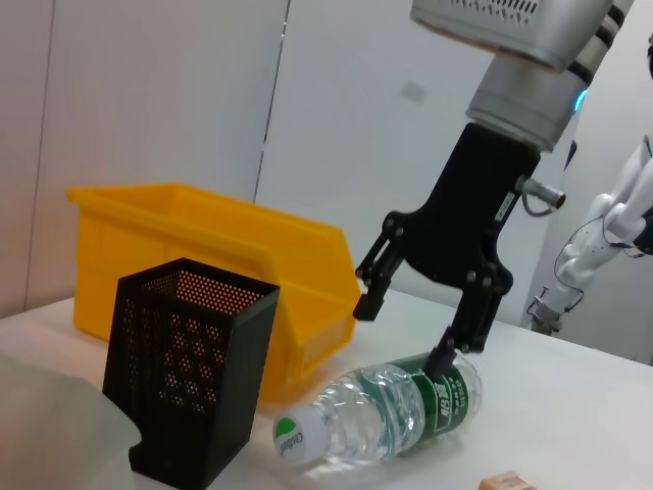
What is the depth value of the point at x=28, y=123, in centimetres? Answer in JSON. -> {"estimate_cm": 50.8}
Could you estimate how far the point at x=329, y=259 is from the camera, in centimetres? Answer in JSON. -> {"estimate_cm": 55.3}
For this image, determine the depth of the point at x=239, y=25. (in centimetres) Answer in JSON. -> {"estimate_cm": 75.6}
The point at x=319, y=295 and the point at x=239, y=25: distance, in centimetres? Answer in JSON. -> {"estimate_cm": 38.1}
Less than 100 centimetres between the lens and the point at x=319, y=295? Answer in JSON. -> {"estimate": true}
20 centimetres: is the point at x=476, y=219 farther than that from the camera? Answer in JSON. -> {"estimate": true}
